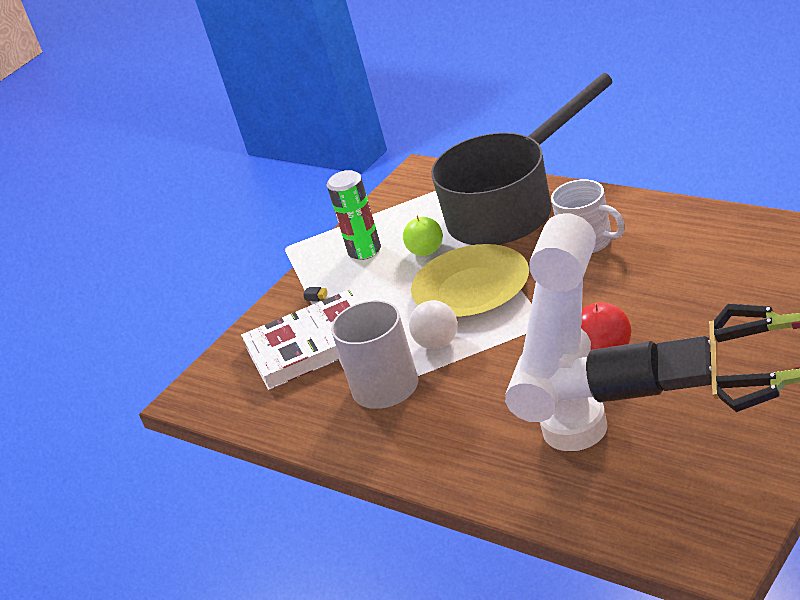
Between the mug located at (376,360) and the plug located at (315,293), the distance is 0.3 m.
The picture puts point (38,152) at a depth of 4.2 m.
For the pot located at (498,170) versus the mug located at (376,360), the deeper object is the pot.
